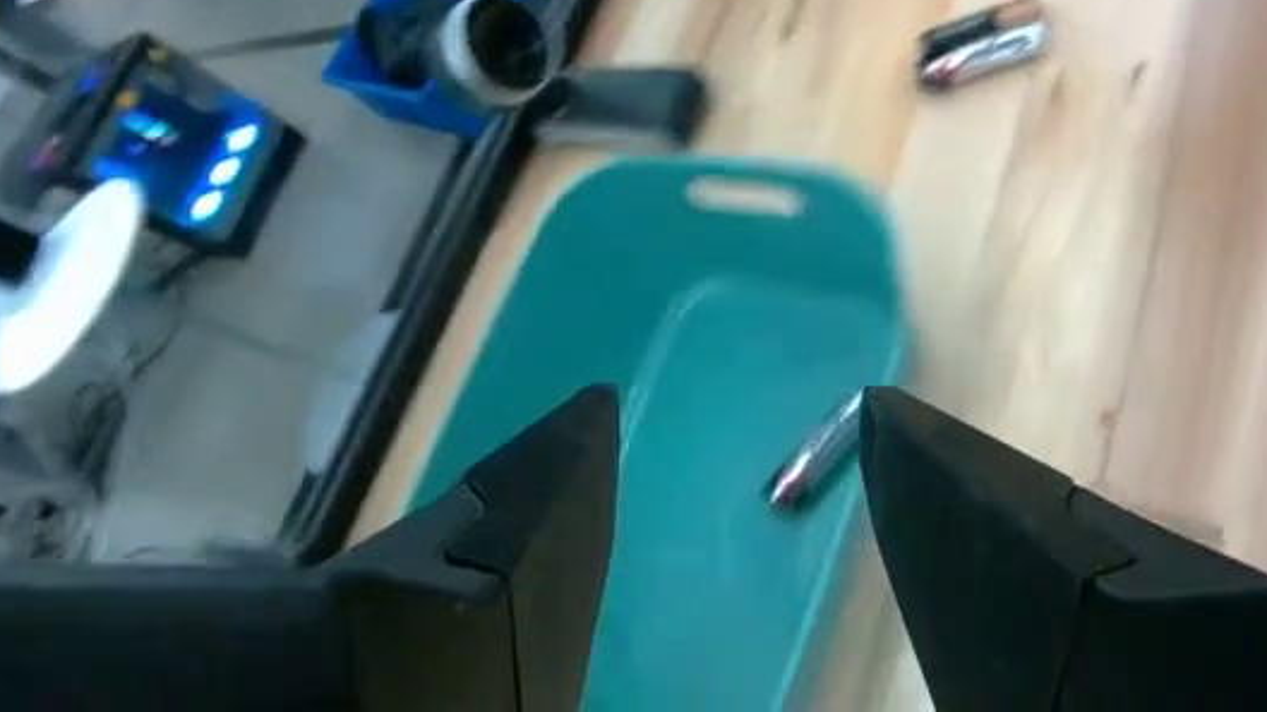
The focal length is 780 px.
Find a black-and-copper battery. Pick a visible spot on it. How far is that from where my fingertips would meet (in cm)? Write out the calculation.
Where the fingertips would meet: pixel (746, 425), depth ≈ 11.0 cm
Black-and-copper battery: pixel (985, 41), depth ≈ 31.6 cm
Ahead = object depth - fingertip depth = 31.6 - 11.0 = 20.6 cm
Right of the fingertips ≈ 11.7 cm
Down from the fingertips ≈ -12.0 cm
Straight-line distance = √(ahead² + right² + down²) = √(20.6² + 11.7² + (-12.0)²) = 26.6 cm
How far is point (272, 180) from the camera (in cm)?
267.7
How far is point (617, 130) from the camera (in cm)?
39.8
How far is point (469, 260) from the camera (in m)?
0.442
